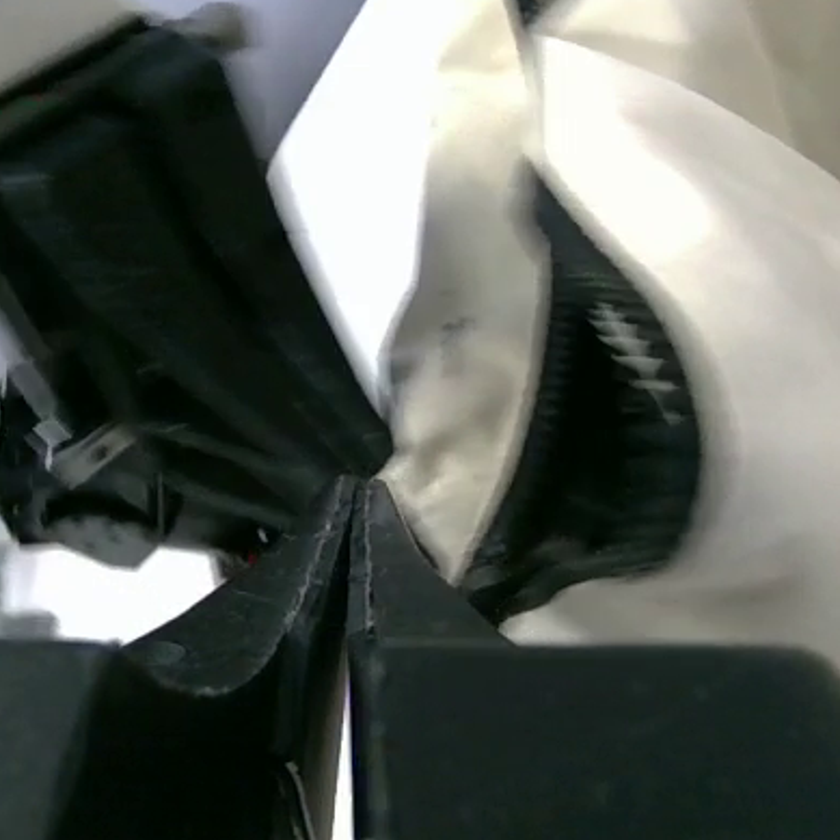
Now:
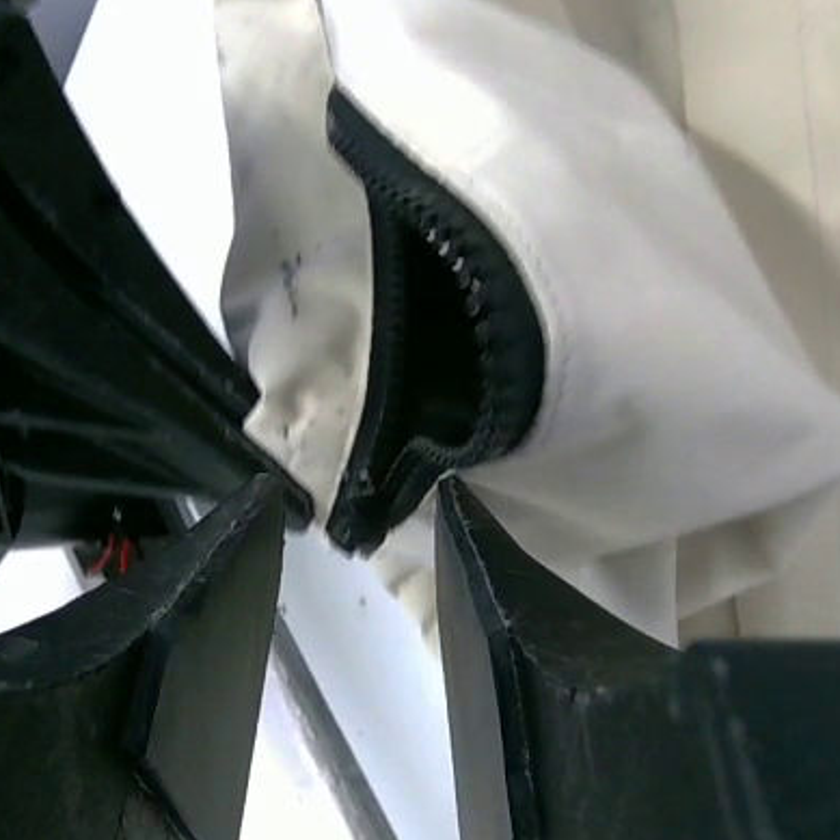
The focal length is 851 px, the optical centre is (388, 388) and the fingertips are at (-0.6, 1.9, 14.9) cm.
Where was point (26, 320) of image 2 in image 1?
[189, 345]
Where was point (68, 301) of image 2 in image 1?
[227, 333]
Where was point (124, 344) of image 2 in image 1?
[272, 381]
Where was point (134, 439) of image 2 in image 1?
[276, 471]
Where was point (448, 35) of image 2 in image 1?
[661, 124]
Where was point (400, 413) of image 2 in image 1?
[542, 493]
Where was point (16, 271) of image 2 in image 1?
[186, 303]
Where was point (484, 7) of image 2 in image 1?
[702, 100]
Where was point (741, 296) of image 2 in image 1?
out of view
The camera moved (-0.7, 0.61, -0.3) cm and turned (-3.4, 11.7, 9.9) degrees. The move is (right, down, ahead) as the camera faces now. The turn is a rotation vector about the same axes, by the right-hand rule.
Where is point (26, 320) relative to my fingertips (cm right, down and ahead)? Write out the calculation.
In image 1: (189, 345)
Lens distortion: small
Corrected for the turn = (189, 345) rotated by (3.4, -11.7, -9.9) degrees = (-16, 343)
Disparity in x = -16 - 26 = -42 px
Pixels from centre = -16 - 388 = -404 px
Depth = (focal length * move right - pixels from centre * move ahead) / disparity = (851 * (-0.7) - (-404) * (-0.3)) / (-42) = (-595.7 - 121.2) / (-42) = -716.9 / (-42) = 17.1 cm
Right of the camera = (x - centre x) * depth / focal length = (26 - 388) * 17.1 / 851 = -7.3 cm
Down from the camera = (y - centre y) * depth / focal length = (320 - 388) * 17.1 / 851 = -1.4 cm
From the fingertips = (right, down, depth) - fingertips = (-7.3, -1.4, 17.1) - (-0.6, 1.9, 14.9) = (-6.7, -3.3, 2.2) cm
Between the fingers? no
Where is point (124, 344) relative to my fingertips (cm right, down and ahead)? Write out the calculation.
In image 1: (272, 381)
Lens distortion: small
Corrected for the turn = (272, 381) rotated by (3.4, -11.7, -9.9) degrees = (84, 366)
Disparity in x = 84 - 124 = -40 px
Pixels from centre = 84 - 388 = -304 px
Depth = (focal length * move right - pixels from centre * move ahead) / disparity = (851 * (-0.7) - (-304) * (-0.3)) / (-40) = (-595.7 - 91.2) / (-40) = -686.9 / (-40) = 17.2 cm
Right of the camera = (x - centre x) * depth / focal length = (124 - 388) * 17.2 / 851 = -5.3 cm
Down from the camera = (y - centre y) * depth / focal length = (344 - 388) * 17.2 / 851 = -0.9 cm
From the fingertips = (right, down, depth) - fingertips = (-5.3, -0.9, 17.2) - (-0.6, 1.9, 14.9) = (-4.7, -2.8, 2.3) cm
Between the fingers? no
